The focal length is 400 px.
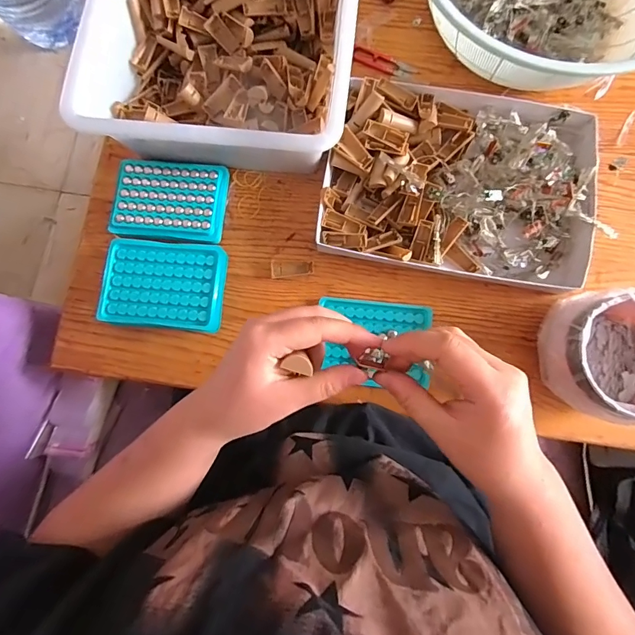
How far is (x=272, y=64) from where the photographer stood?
1.366 ft

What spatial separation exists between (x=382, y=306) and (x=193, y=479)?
0.264m

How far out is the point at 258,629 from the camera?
0.690 feet

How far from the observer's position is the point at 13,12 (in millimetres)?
1079

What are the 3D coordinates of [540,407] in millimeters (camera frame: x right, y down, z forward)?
(250, 97, 460)

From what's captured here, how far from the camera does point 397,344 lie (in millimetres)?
259

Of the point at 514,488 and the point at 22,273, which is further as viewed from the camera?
the point at 22,273

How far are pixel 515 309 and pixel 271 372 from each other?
33.0cm

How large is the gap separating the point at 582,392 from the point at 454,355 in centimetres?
23.7

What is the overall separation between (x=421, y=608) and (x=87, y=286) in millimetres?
466

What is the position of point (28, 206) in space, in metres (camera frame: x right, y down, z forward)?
(-0.804, -0.315, 1.081)

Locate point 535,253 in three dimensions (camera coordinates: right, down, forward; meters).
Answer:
(0.255, -0.077, 0.462)

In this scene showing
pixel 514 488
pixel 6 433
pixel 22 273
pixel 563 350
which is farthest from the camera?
pixel 22 273

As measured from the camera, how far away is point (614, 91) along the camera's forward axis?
48.4 centimetres

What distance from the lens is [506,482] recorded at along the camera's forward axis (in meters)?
0.258

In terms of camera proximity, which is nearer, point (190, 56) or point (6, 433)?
point (190, 56)

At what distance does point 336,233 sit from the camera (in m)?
0.452

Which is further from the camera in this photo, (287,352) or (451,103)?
(451,103)

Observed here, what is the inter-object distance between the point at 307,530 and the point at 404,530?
0.069 meters

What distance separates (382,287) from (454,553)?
0.887ft

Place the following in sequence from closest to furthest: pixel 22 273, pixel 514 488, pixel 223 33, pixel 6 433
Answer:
pixel 514 488
pixel 223 33
pixel 6 433
pixel 22 273

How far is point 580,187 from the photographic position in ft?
1.414

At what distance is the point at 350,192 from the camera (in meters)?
0.461
